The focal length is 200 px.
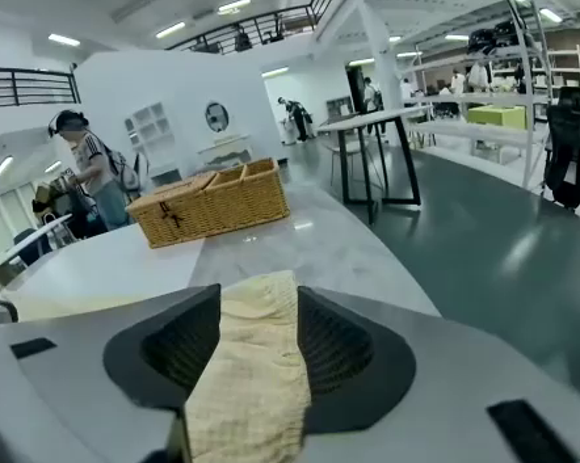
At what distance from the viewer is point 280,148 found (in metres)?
3.622

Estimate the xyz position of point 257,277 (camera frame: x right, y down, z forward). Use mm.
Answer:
(-39, 58, 245)

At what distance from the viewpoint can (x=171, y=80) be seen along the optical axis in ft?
8.409

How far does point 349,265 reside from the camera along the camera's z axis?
0.237m

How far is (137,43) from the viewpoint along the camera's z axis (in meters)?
3.762

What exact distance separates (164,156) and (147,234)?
12.503ft

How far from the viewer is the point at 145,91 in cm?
251.6

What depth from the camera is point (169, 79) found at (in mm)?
2543

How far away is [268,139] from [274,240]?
366.9cm

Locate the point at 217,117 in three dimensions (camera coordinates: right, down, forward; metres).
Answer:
(-1.331, -2.111, 3.114)

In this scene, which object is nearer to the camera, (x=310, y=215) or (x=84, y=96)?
(x=310, y=215)

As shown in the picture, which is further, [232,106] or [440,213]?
[232,106]

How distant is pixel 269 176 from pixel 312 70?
6234 mm

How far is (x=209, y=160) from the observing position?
3195mm

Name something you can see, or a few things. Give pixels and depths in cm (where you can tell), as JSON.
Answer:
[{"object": "basket", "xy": [211, 203], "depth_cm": 32.9}, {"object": "pants", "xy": [246, 384]}]

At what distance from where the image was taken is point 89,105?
7.696 feet

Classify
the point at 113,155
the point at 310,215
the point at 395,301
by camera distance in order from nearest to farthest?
the point at 395,301, the point at 310,215, the point at 113,155

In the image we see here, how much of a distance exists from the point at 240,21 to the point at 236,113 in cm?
315.2
